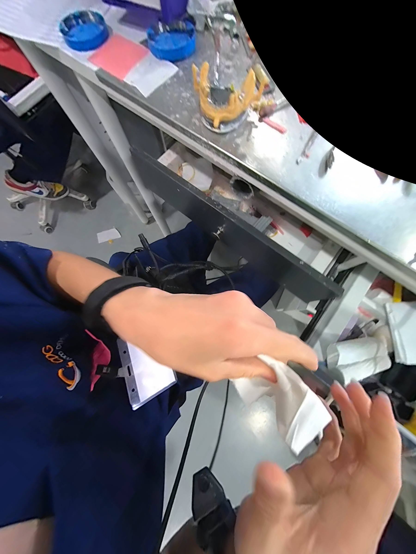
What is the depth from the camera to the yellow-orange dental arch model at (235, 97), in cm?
24.5
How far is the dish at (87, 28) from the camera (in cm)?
31.3
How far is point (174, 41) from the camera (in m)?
0.284
